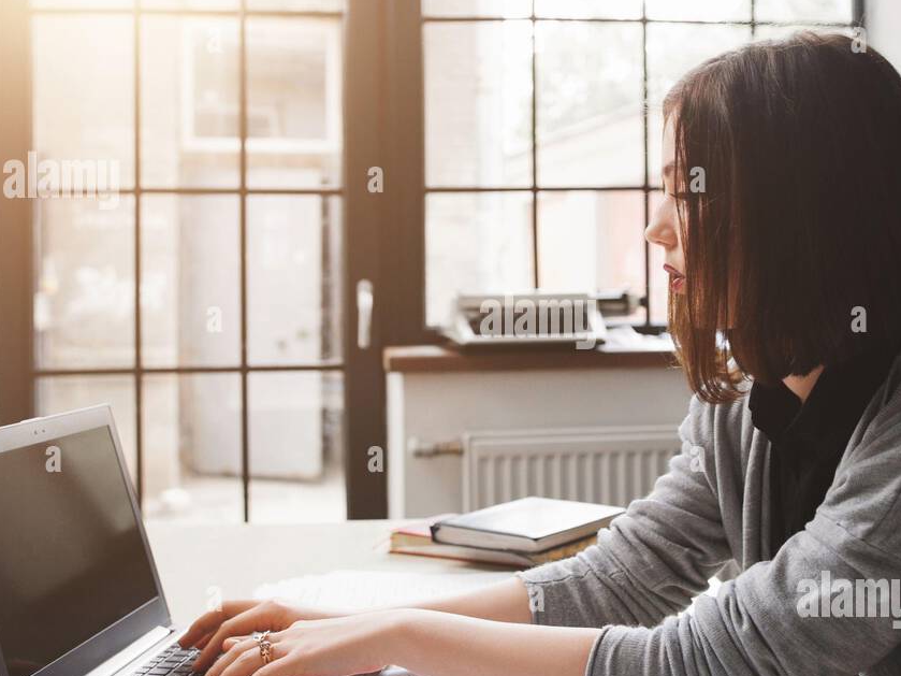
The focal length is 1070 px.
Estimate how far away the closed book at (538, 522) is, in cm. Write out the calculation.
Edge pixels: (448, 545), (615, 506)
Real size ≈ 23.7 cm
Apparent size = sqrt((615 - 448)^2 + (545 - 506)^2) = 171 px
Distance = focal length * real size / apparent size = 1070 * 23.7 / 171 = 148.3 cm
